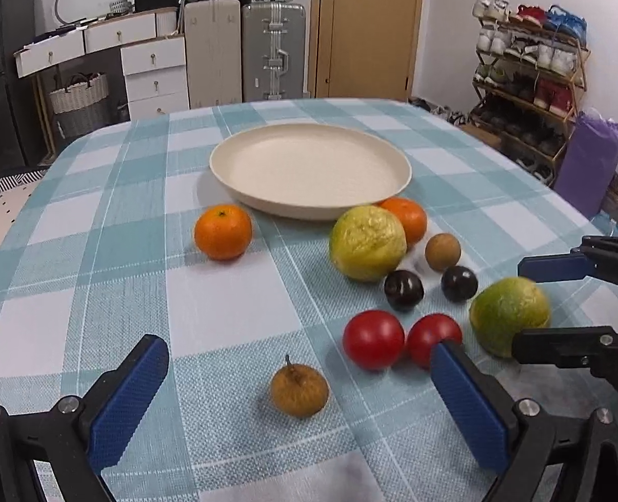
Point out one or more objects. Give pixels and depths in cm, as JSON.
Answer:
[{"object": "shoe rack", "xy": [529, 79], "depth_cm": 146.6}, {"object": "empty cream plate", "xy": [311, 171], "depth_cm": 38.8}, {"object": "small tan fruit", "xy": [442, 251], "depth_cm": 25.3}, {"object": "small brown fruit", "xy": [298, 389], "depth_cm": 15.3}, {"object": "checked tablecloth", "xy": [142, 295], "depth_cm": 22.6}, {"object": "yellow-green citrus", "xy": [367, 243], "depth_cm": 21.8}]

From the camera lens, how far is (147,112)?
171.1 centimetres

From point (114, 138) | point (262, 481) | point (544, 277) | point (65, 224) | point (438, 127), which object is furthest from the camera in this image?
point (438, 127)

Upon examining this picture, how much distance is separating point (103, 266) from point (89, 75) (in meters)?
2.107

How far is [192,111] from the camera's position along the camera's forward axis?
1.980ft

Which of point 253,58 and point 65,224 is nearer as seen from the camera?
point 65,224

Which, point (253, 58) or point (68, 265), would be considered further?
point (253, 58)

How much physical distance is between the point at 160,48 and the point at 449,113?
2.239 meters

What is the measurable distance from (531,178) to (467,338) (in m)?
0.440

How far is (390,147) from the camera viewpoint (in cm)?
40.1

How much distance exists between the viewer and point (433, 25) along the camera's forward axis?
2.182 m

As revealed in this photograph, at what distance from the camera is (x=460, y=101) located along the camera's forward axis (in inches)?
88.52

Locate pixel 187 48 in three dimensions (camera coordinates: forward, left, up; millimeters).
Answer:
(1507, 718, 1219)

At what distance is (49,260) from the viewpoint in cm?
24.2

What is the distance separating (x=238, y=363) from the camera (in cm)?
19.1

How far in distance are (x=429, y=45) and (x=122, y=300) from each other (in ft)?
10.344

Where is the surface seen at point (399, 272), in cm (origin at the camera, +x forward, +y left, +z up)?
(23.0, -6.8, -1.6)

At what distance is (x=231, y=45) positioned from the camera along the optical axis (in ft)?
5.216
